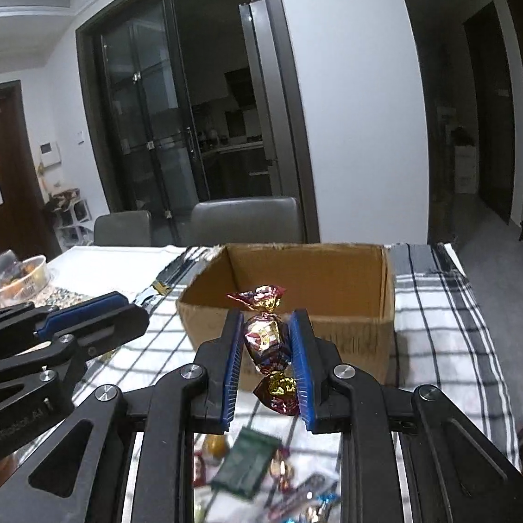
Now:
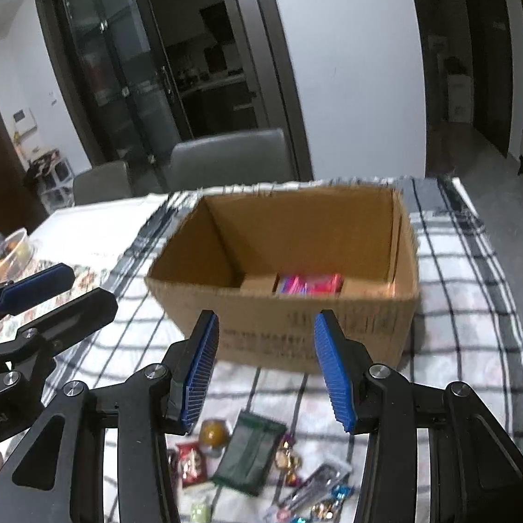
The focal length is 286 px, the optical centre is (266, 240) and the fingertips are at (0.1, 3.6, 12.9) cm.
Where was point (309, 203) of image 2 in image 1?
[314, 256]
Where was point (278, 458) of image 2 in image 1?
[273, 468]
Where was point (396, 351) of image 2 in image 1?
[379, 371]
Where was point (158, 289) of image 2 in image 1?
[187, 311]
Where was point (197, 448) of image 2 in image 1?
[199, 455]
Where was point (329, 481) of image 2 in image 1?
[318, 488]
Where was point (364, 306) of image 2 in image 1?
[350, 327]
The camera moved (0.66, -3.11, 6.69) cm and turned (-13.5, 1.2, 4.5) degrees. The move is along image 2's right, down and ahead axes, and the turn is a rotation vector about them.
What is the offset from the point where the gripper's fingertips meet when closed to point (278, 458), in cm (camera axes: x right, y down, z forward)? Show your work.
Match in image 1: (273, 468)
Lens distortion: significant, but it mostly cancels in the depth
Corrected for the turn = (273, 468) rotated by (13.5, -1.2, -4.5) degrees = (279, 373)
Parallax in y = 373 - 458 = -85 px
Pixels from centre = 373 - 240 = 133 px
Depth = (focal length · move down - pixels from centre · move ahead) / parallax = (286 · (-3.11) - 133 · 6.69) / (-85) = (-889.46 - 889.77) / (-85) = -1779.23 / (-85) = 20.9 cm
Right of the camera ≈ 1.1 cm
Down from the camera ≈ 20.3 cm
Offset = (right, down, depth) - fingertips = (1.1, 20.3, 20.9) - (0.1, 3.6, 12.9) = (1.0, 16.7, 8.0) cm
Between the fingers? no
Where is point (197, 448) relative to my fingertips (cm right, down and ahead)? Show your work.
Match in image 1: (199, 455)
Lens distortion: significant, but it mostly cancels in the depth
Corrected for the turn = (199, 455) rotated by (13.5, -1.2, -4.5) degrees = (214, 369)
Parallax in y = 369 - 448 = -79 px
Pixels from centre = 369 - 240 = 129 px
Depth = (focal length · move down - pixels from centre · move ahead) / parallax = (286 · (-3.11) - 129 · 6.69) / (-79) = (-889.46 - 863.01) / (-79) = -1752.47 / (-79) = 22.2 cm
Right of the camera ≈ -6.8 cm
Down from the camera ≈ 20.6 cm
Offset = (right, down, depth) - fingertips = (-6.8, 20.6, 22.2) - (0.1, 3.6, 12.9) = (-6.9, 17.0, 9.3) cm
Between the fingers? no
